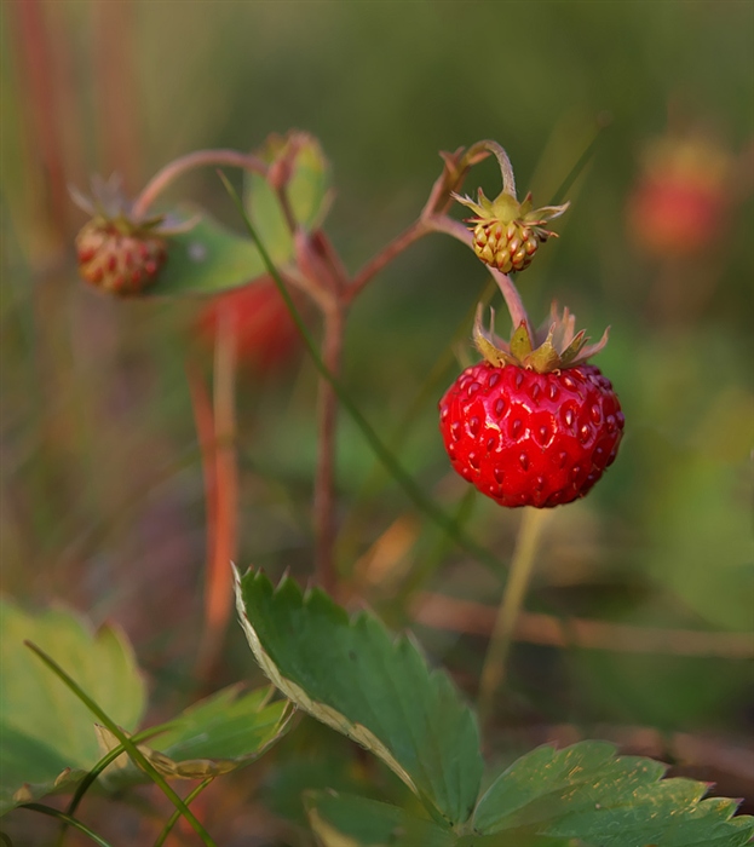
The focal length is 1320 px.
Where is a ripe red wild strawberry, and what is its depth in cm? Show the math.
Location: (531, 419)
Edge pixels: (490, 496), (573, 320)
Apparent size = √((573 − 490)² + (496 − 320)²) = 195 px
Actual size ≈ 1.3 cm
Distance = focal length × actual size ÷ apparent size = 1320 × 1.3 ÷ 195 = 8.8 cm
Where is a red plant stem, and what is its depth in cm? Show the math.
Location: (223, 496)
Edge pixels: (205, 678), (230, 311)
Apparent size = √((230 − 205)² + (678 − 311)²) = 368 px
Actual size ≈ 3.6 cm
Distance = focal length × actual size ÷ apparent size = 1320 × 3.6 ÷ 368 = 12.9 cm
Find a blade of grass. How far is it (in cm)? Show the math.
Location: (360, 419)
Edge pixels: (218, 172), (494, 571)
Apparent size = √((494 − 218)² + (571 − 172)²) = 485 px
Actual size ≈ 4.2 cm
Distance = focal length × actual size ÷ apparent size = 1320 × 4.2 ÷ 485 = 11.4 cm
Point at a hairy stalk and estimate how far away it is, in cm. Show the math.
Location: (327, 447)
Edge pixels: (324, 587), (334, 301)
Apparent size = √((334 − 324)² + (587 − 301)²) = 286 px
Actual size ≈ 2.4 cm
Distance = focal length × actual size ÷ apparent size = 1320 × 2.4 ÷ 286 = 11.1 cm
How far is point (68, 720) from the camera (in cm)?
9.6
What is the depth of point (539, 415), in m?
0.088
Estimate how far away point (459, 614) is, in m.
0.137
